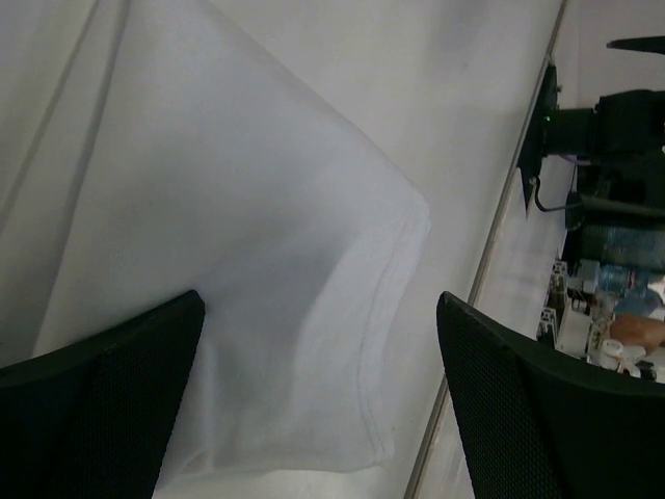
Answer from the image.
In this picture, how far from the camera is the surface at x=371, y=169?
0.212 meters
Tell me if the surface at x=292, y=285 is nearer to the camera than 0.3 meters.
Yes
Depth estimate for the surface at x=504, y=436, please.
0.089 meters
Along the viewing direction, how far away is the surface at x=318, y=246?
0.191 meters
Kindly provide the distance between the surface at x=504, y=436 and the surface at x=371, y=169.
0.150 meters
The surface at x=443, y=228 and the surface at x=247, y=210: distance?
0.230 meters
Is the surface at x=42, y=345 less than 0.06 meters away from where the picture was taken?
No
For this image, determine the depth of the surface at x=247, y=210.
0.159 meters
